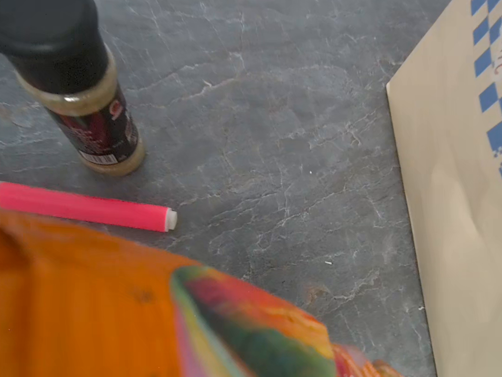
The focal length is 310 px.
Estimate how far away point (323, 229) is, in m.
0.246
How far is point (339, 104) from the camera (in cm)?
28.5
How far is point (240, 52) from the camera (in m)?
0.268
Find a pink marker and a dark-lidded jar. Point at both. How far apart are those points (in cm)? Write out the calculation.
Pink marker: at (54, 202), depth ≈ 18.5 cm
Dark-lidded jar: at (64, 77), depth ≈ 13.0 cm
Difference across the image ≈ 6.4 cm
Depth difference = 18.5 - 13.0 = 5.5 cm
Total distance = √(difference across the image² + depth difference²) = √(6.4² + 5.5²) = 8.4 cm
